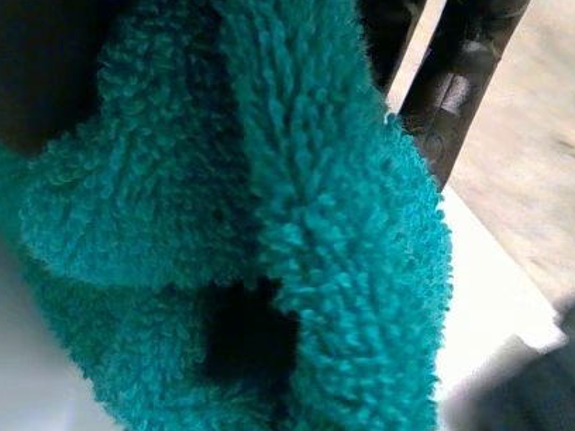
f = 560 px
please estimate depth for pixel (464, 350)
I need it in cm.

32.6 centimetres, roughly.

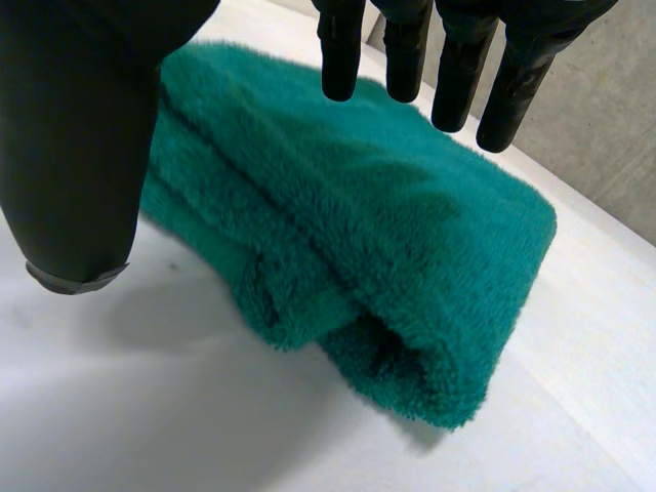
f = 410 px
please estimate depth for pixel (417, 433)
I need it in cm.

13.8 centimetres, roughly.

